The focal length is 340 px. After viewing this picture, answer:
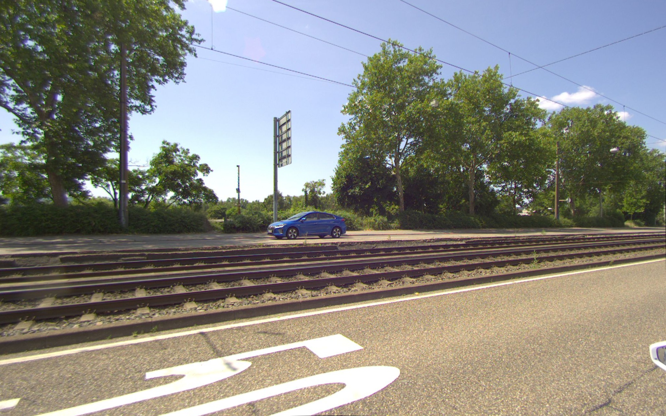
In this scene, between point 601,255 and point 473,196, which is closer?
point 601,255

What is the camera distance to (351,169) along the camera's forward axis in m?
31.8

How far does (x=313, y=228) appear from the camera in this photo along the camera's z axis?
18.3m

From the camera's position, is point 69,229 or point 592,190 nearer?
point 69,229

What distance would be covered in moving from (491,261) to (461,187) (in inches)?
1287

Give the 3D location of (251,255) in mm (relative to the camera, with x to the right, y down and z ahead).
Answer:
(-2670, 1378, 10864)

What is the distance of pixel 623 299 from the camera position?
19.5 feet

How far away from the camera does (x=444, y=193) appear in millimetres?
41746

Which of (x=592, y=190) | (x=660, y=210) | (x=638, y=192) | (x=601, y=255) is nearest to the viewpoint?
(x=601, y=255)

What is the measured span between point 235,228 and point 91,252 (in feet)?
44.4

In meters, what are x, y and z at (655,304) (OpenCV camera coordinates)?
(5.32, 1.50, 5.68)

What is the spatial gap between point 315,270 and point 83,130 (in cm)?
1740

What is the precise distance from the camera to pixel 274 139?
24.3 meters

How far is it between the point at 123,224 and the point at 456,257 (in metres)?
18.1

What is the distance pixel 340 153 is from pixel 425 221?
34.4 feet

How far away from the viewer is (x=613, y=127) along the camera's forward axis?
47.9m

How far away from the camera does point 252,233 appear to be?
755 inches

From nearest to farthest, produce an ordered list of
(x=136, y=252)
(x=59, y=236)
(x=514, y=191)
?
1. (x=136, y=252)
2. (x=59, y=236)
3. (x=514, y=191)

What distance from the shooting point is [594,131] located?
45.6m

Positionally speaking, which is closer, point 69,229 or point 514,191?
point 69,229

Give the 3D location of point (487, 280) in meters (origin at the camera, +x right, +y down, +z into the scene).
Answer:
(3.32, 1.46, 7.46)

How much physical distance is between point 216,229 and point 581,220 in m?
52.3

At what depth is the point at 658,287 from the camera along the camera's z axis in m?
6.94
